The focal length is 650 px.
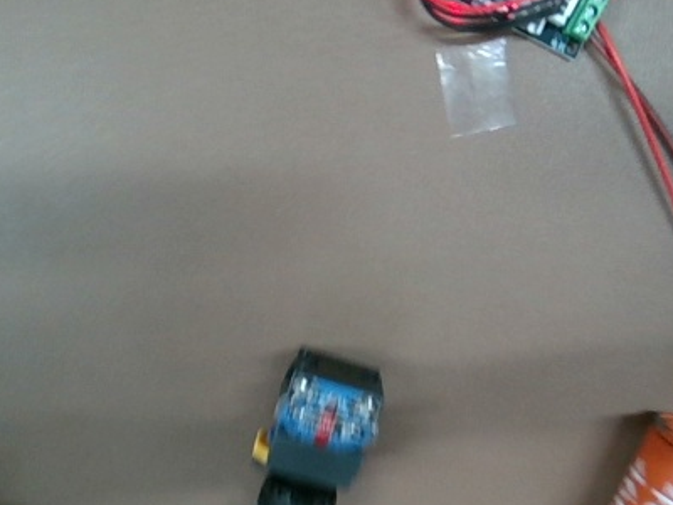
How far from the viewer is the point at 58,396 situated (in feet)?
0.832

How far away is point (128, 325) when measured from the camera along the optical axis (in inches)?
9.74

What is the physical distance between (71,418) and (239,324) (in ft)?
0.257

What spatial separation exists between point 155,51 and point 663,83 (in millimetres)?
174

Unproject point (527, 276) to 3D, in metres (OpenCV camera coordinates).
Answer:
(0.071, 0.009, 0.239)

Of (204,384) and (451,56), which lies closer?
(451,56)

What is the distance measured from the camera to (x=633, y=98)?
22.3 centimetres

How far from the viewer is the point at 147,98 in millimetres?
232

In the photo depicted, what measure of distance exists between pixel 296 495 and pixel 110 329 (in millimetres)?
94

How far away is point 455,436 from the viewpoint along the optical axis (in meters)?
0.253

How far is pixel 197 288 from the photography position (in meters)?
0.244

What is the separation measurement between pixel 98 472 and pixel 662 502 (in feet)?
0.711

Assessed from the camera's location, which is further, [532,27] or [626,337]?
[626,337]

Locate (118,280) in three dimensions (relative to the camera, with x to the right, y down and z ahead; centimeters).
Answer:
(-8.0, 1.1, 24.4)

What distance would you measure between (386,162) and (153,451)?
5.72 inches

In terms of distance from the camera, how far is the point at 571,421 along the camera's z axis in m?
0.250

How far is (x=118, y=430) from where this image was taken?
0.840ft

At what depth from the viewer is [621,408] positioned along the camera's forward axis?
0.249 meters

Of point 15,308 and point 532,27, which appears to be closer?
point 532,27

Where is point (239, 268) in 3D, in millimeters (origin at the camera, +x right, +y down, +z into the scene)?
(-35, 6, 242)

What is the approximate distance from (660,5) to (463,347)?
135 millimetres
